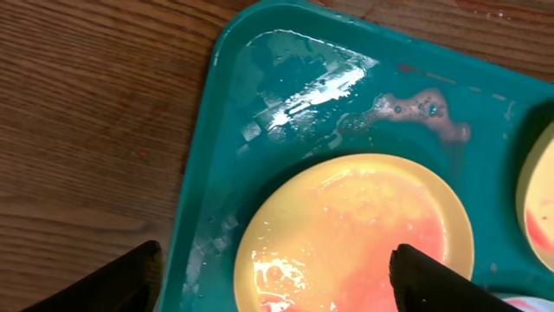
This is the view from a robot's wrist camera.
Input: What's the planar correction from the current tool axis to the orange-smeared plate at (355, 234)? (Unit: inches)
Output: right 2.4, then down 3.1
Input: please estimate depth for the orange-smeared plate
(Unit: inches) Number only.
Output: 8.7
